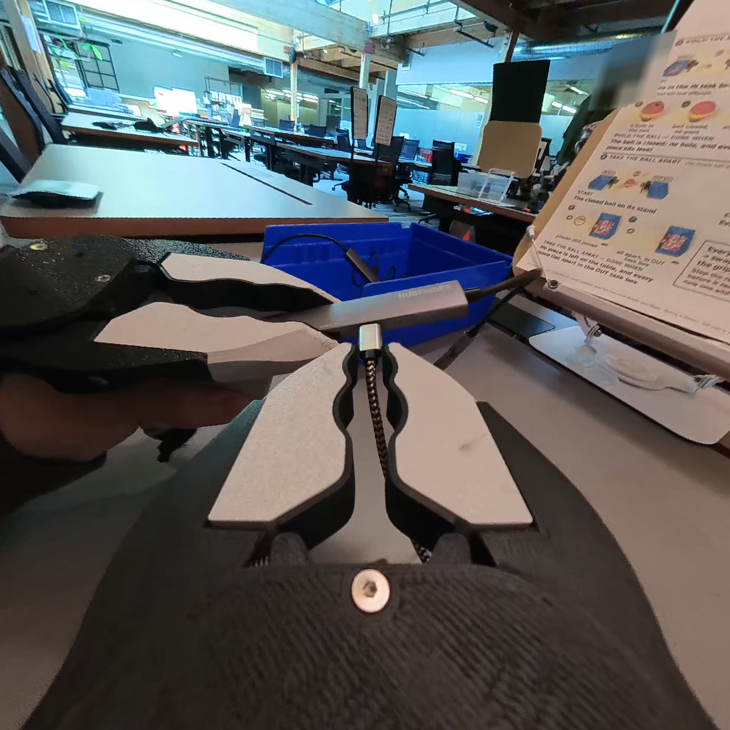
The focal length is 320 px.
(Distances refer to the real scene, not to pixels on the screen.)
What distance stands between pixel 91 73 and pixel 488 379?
7519 mm

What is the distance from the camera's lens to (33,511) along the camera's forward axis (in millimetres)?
196

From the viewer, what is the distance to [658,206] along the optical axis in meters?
0.321

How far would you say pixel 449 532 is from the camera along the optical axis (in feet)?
0.214

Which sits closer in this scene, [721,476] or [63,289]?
[63,289]

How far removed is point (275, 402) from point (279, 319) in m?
0.077

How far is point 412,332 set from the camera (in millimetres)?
400

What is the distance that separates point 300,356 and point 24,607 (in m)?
0.187

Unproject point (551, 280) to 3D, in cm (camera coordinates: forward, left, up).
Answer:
(36.2, -21.3, 9.7)

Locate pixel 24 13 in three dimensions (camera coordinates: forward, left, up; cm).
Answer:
(419.1, 434.1, 449.4)

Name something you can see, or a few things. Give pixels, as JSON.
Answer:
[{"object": "braided cable", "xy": [374, 402]}]

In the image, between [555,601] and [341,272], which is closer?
[555,601]

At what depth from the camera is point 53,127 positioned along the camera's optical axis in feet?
6.977

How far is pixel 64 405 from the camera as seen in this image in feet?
0.470

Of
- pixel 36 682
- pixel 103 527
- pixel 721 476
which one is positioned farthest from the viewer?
pixel 721 476

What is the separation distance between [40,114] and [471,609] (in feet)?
10.906

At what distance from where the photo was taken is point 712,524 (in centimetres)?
24.9

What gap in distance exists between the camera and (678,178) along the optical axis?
0.315 m
